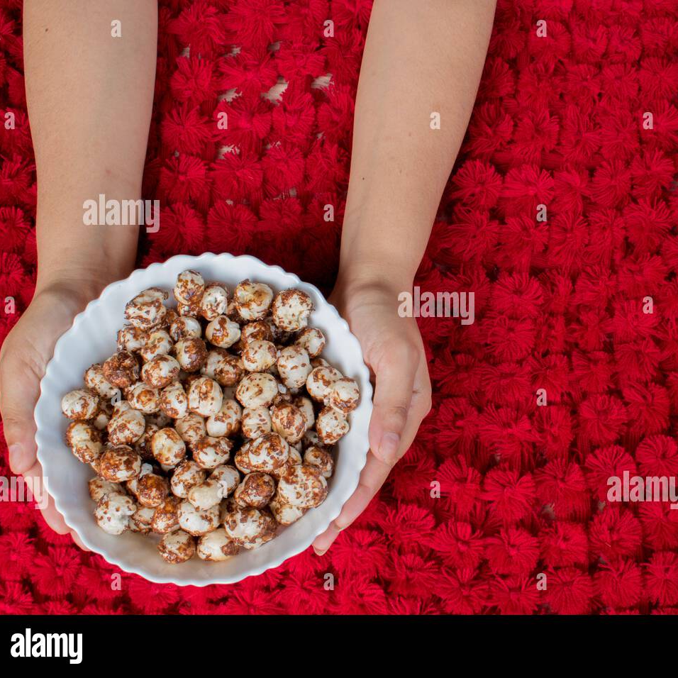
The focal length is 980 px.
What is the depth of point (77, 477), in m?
0.538
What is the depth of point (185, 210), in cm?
65.3
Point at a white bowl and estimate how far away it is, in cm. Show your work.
Position in the image: (101, 345)
Edges: (38, 447), (370, 395)
Span in the image = √((370 − 38)² + (447 − 395)²) = 336 px
True span ≈ 18.5 cm
Depth = focal length × true span ÷ span in the image = 980 × 18.5 ÷ 336 = 54.0 cm
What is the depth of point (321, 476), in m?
0.540
